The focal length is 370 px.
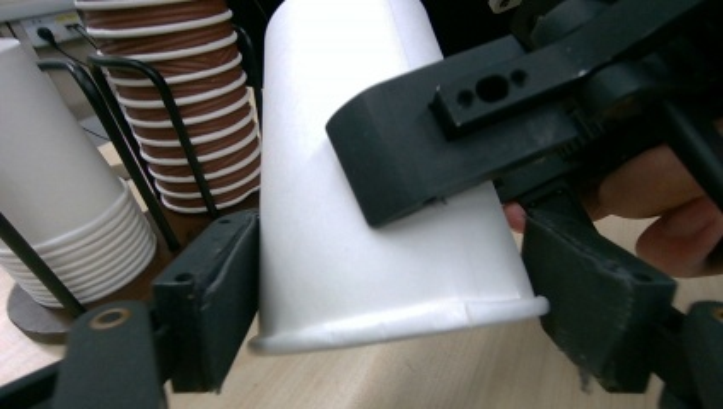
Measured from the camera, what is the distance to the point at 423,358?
0.190 meters

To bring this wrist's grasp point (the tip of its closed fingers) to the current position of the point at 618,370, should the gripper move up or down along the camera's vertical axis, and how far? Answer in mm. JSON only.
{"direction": "down", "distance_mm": 22}

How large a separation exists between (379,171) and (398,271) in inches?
0.77

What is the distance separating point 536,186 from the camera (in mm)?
131

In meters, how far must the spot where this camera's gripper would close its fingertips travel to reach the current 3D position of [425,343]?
0.109

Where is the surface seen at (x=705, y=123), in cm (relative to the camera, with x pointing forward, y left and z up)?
(6.9, -6.5, 1.5)

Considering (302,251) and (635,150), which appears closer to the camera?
(302,251)

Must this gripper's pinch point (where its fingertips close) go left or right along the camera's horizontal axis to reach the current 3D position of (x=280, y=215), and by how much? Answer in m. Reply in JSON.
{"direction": "left", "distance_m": 0.026}

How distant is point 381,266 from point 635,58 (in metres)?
0.057

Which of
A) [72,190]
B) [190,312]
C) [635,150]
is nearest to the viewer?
[190,312]

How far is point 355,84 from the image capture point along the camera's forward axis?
3.08 inches

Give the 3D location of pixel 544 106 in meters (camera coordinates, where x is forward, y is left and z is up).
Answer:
(0.066, -0.033, 0.018)

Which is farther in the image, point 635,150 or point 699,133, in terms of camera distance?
point 635,150

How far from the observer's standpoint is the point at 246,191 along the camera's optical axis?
0.944 ft

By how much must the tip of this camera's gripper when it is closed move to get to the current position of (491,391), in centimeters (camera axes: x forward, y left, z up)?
(6.0, -5.2, -8.1)

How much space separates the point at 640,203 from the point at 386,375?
133 millimetres

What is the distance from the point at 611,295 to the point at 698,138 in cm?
3.4

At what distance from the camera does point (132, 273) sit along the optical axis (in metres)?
0.231

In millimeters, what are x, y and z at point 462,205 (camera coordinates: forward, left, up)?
(80, -22, 0)

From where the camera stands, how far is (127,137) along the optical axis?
26.6 centimetres

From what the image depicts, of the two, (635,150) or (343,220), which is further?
(635,150)

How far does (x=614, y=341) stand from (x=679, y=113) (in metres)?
0.044

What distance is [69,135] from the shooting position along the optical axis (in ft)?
0.630

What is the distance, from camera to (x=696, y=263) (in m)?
0.107

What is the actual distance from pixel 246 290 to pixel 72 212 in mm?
176

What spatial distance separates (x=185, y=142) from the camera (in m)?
0.239

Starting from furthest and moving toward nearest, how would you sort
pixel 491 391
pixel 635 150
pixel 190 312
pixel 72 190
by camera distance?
1. pixel 72 190
2. pixel 491 391
3. pixel 635 150
4. pixel 190 312
